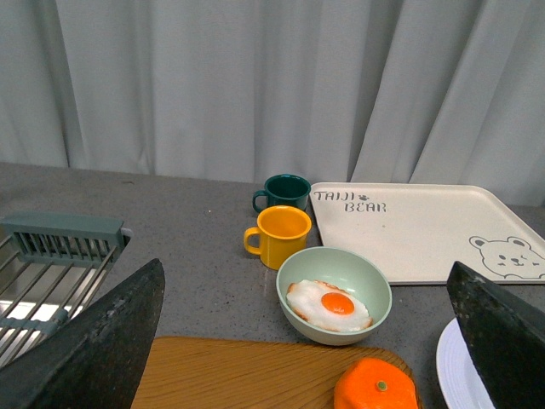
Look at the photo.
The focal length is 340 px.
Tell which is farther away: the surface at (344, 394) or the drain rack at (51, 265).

Farther: the drain rack at (51, 265)

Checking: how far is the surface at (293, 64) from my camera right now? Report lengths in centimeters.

It's about 57.6 centimeters away.

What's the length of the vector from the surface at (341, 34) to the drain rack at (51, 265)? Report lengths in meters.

Roughly 0.610 meters in a straight line.

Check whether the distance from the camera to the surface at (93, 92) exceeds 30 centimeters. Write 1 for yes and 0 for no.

1

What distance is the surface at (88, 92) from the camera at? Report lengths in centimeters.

61.3 centimeters.

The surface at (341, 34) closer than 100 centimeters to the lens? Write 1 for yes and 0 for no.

1

